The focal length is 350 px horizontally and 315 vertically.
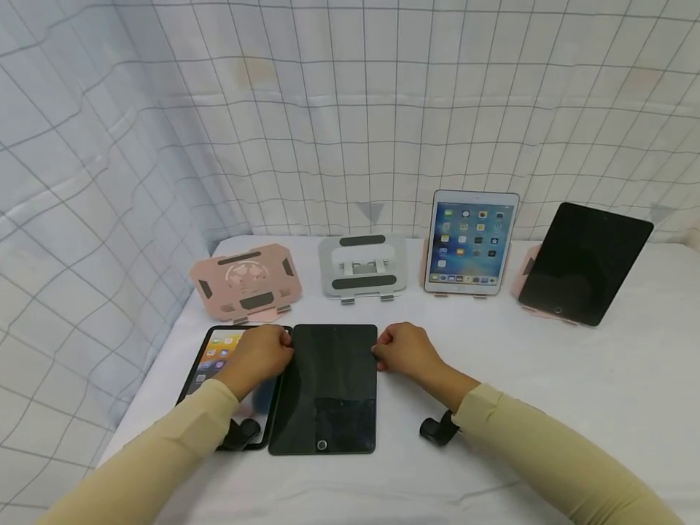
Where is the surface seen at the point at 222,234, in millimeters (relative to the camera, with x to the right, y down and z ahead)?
(-257, -64, 750)

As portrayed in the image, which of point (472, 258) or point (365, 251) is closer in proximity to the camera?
point (472, 258)

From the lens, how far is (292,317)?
0.595m

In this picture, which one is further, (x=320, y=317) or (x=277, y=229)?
(x=277, y=229)

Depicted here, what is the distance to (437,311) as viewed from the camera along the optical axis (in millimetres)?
590

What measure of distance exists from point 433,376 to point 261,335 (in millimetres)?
228

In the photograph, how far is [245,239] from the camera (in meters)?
0.752

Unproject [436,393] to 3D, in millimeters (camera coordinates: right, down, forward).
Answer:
(104, 173, 407)

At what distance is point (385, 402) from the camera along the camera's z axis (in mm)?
476

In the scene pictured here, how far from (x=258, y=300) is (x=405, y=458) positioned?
13.48 inches

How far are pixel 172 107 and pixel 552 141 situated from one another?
1.984 ft

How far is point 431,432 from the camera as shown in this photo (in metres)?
0.429

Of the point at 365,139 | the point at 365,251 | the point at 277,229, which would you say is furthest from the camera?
the point at 277,229

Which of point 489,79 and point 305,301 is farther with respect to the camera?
point 305,301

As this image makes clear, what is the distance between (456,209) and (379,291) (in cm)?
20.6

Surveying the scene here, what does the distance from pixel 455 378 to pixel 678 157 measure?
58.1 centimetres

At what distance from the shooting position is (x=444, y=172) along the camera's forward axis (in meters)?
0.616

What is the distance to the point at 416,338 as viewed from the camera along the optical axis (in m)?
0.463

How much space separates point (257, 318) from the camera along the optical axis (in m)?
0.601

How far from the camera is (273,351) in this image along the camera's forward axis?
18.24 inches

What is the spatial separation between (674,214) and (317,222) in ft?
2.365

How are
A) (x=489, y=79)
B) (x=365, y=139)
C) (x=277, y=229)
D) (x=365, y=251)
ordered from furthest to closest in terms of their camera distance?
(x=277, y=229) → (x=365, y=251) → (x=365, y=139) → (x=489, y=79)

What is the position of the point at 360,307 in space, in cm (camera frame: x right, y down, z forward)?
(1.8, 8.7, 60.8)
